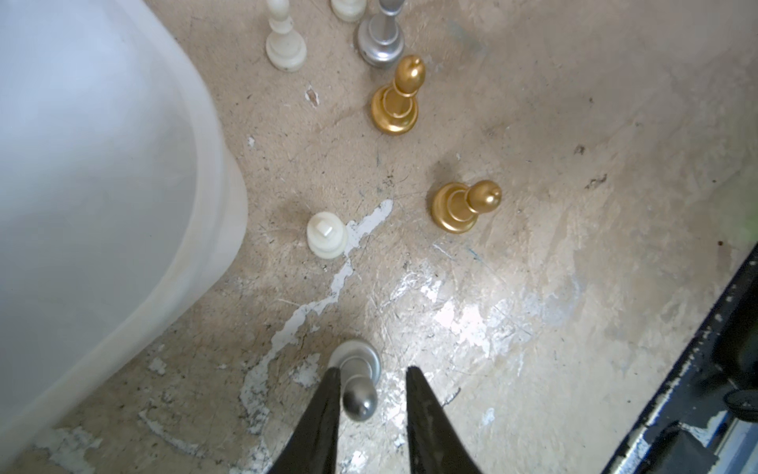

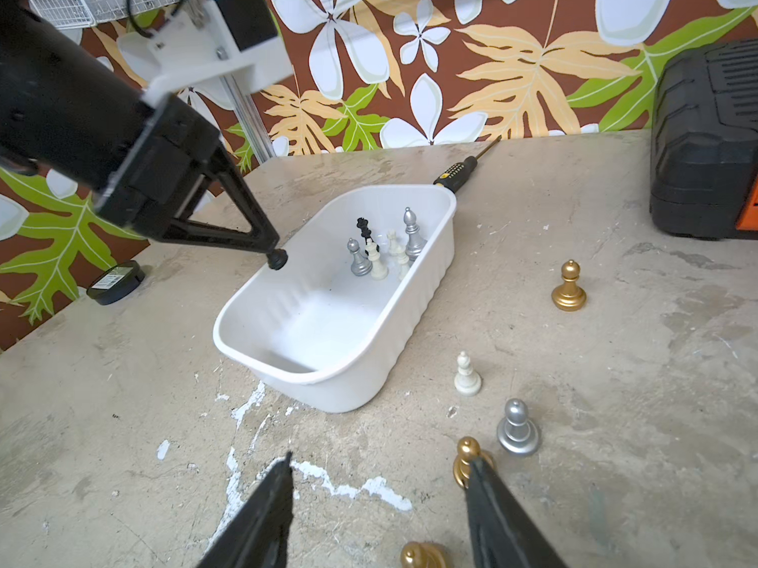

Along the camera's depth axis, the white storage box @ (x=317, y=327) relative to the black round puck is closer.
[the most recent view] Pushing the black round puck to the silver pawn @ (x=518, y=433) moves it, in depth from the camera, closer
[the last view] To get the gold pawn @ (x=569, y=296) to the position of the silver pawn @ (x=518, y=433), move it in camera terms 6.9 centimeters to the left, 7.8 centimeters down and 6.8 centimeters back.
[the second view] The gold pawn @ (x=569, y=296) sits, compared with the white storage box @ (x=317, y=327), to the right in the photo.
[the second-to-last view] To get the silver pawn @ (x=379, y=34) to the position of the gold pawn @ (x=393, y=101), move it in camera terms 0.6 centimeters to the right, 3.4 centimeters down and 0.4 centimeters back.
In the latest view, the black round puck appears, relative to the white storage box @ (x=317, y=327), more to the left.
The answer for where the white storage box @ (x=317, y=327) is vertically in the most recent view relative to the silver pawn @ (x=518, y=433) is up.
